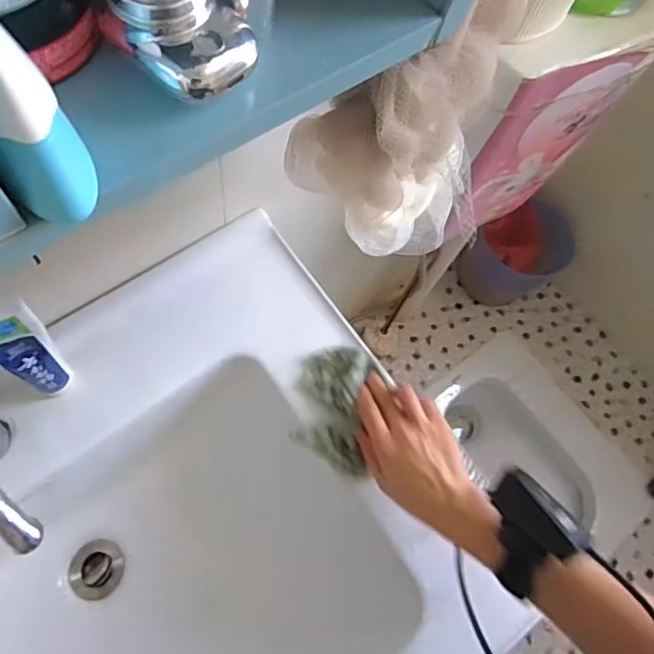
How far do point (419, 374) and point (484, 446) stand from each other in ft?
0.936

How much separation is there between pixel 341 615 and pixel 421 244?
393 millimetres

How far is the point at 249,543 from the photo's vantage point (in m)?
0.682

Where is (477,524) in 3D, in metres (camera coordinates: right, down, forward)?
(0.120, 0.155, 0.511)

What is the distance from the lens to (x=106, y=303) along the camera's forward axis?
23.75 inches

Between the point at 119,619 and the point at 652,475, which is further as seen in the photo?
the point at 652,475

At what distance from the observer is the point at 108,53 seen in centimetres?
22.0

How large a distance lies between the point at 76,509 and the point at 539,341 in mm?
1238

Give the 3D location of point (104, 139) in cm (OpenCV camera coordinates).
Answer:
(-9.1, -7.7, 22.2)

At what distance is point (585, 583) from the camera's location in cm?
43.8

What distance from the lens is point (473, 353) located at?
1561 mm

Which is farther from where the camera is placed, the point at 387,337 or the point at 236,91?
the point at 387,337

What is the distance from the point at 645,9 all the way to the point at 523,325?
1011 mm

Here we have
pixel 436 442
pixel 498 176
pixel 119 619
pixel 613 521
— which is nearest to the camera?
pixel 436 442

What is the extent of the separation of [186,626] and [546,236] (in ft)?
3.643

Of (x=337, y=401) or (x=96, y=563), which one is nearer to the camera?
(x=337, y=401)

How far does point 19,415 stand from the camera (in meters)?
0.569

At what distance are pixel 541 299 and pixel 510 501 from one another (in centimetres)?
122.1

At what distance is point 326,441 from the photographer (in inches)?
23.50

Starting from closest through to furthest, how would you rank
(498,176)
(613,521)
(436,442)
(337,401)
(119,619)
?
(436,442), (337,401), (119,619), (498,176), (613,521)

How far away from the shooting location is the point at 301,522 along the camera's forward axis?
67.3 cm

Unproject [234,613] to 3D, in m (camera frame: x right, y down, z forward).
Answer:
(-0.102, 0.297, 0.667)

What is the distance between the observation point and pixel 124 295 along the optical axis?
0.612 m
